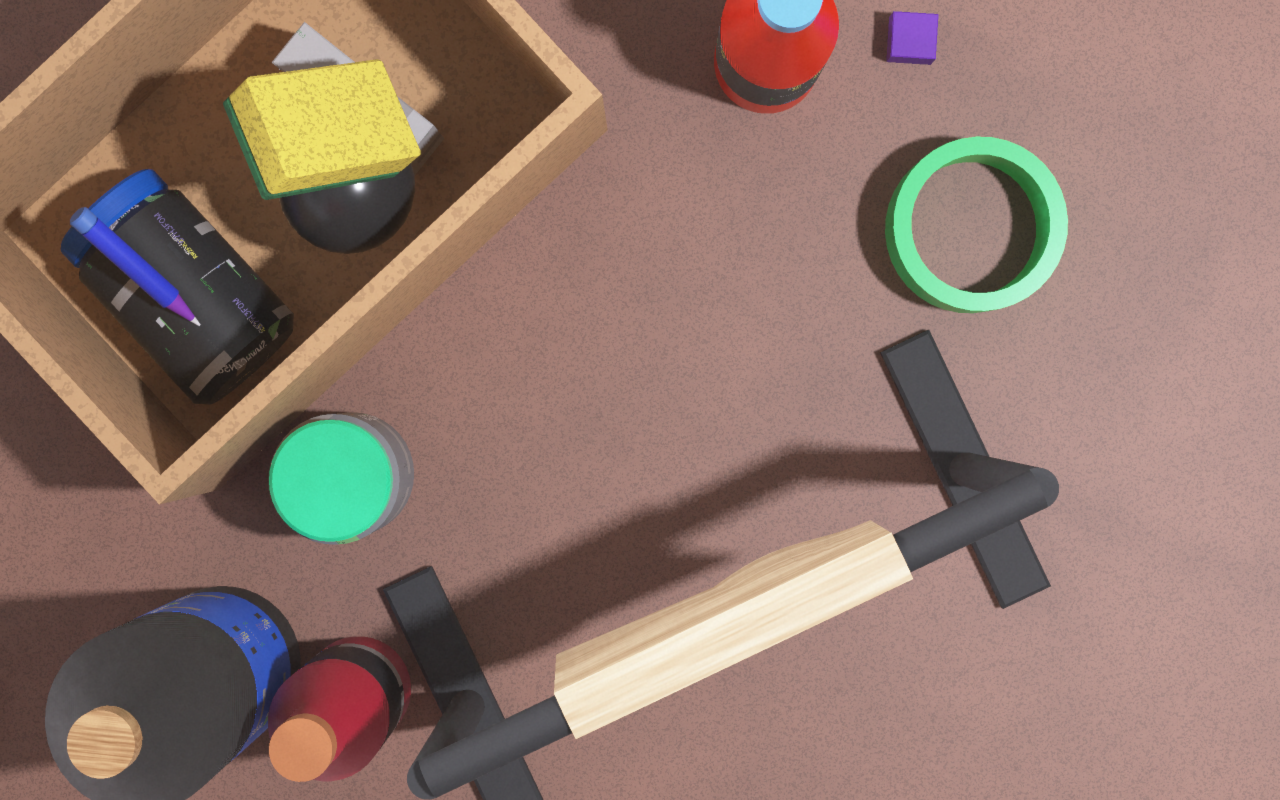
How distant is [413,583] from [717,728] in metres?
0.191

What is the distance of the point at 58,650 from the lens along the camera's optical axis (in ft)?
4.540

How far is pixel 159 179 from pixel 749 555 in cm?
38.9

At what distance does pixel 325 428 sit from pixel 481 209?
148mm

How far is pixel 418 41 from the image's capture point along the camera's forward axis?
1378mm

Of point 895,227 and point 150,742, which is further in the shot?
point 895,227

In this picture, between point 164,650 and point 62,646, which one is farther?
point 62,646

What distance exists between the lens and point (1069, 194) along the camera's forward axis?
1381 mm

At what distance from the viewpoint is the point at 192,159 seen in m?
1.379

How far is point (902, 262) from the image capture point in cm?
133.5

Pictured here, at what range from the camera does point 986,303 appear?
1.333 metres

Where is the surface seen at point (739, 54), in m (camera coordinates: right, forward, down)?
(0.050, 1.234, -0.175)

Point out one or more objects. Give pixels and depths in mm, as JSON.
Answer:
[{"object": "jar", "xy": [200, 280], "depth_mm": 1309}]

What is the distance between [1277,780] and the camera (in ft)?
4.536

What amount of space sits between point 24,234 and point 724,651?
515 mm

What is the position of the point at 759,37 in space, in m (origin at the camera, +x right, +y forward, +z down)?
(0.059, 1.206, -0.179)

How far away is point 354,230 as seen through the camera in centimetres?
125.9
